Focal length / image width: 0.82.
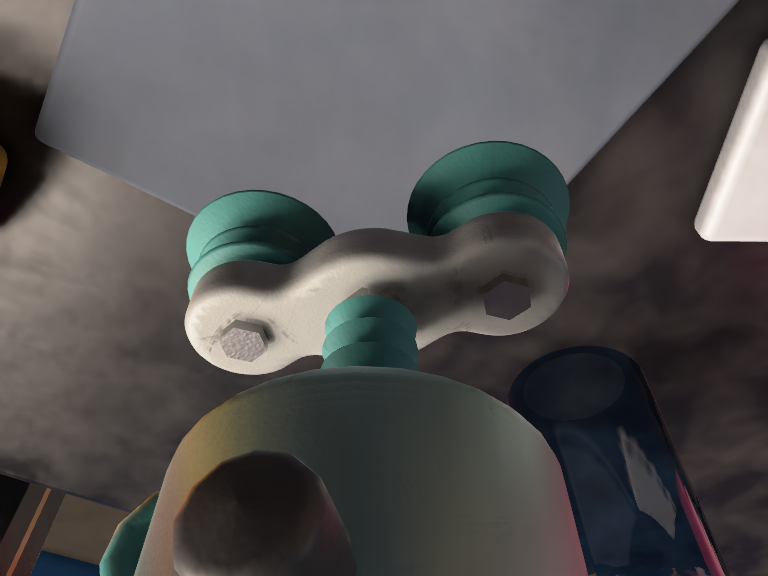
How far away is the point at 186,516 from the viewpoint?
46 mm

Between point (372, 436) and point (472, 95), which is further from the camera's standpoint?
point (472, 95)

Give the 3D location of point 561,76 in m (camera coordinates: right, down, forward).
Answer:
(0.060, -0.072, 0.216)

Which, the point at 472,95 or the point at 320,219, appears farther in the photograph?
the point at 472,95

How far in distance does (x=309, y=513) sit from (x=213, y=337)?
7.8 centimetres

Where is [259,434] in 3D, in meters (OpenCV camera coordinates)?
(-0.013, 0.015, 0.064)

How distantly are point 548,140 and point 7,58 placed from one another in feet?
0.635

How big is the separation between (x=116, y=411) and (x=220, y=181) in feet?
0.551

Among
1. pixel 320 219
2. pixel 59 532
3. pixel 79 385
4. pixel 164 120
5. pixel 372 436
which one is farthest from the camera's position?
pixel 59 532

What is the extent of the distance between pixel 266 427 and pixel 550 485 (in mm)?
31

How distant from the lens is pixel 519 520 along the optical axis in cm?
6.0

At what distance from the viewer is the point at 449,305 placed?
112 millimetres

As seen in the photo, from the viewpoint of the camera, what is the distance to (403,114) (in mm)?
225

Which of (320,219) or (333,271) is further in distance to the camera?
(320,219)

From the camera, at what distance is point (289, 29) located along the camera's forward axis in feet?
0.678

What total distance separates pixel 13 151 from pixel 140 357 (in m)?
0.115

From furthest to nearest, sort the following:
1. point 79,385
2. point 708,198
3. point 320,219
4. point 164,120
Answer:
point 79,385, point 708,198, point 164,120, point 320,219

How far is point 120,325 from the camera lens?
0.993ft

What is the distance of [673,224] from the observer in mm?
266

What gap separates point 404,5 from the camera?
20.2 centimetres

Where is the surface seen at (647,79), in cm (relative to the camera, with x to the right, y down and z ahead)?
(9.0, -7.1, 21.7)

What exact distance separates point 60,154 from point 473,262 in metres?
0.203

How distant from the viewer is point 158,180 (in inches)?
9.52
